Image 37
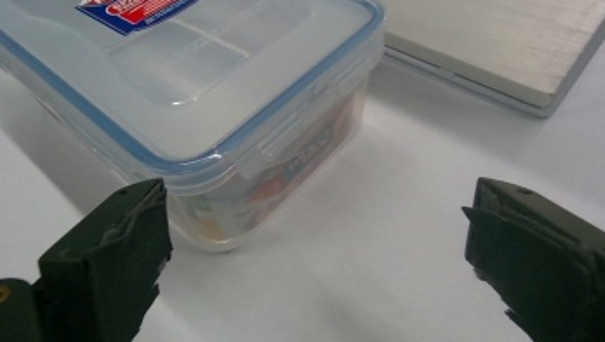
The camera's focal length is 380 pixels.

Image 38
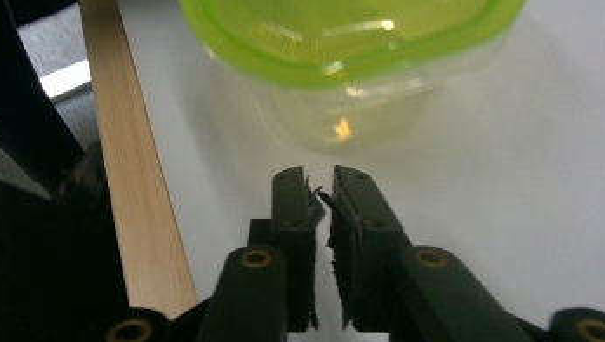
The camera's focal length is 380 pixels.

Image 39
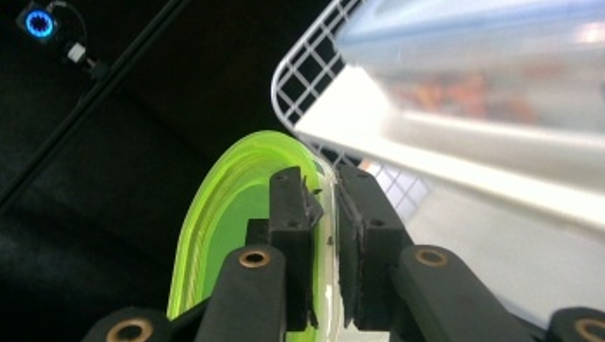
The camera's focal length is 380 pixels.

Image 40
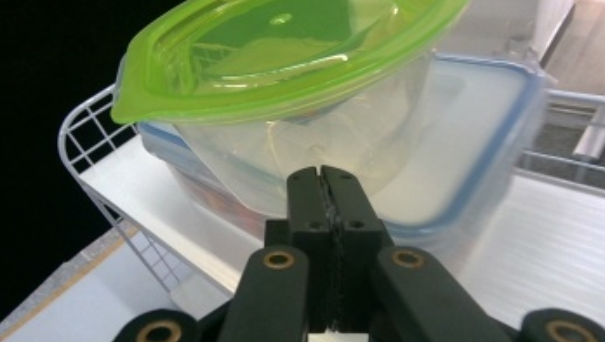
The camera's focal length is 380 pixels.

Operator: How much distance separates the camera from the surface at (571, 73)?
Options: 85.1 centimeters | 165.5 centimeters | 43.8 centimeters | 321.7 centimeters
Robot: 165.5 centimeters
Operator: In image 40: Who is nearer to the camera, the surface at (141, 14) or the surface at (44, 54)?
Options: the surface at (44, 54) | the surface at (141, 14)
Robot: the surface at (44, 54)
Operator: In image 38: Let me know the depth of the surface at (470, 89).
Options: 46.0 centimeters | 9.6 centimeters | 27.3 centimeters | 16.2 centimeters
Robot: 16.2 centimeters
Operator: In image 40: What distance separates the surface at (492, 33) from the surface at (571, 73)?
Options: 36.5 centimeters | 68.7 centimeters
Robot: 36.5 centimeters
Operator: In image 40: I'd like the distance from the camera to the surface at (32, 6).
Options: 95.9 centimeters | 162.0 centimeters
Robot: 95.9 centimeters
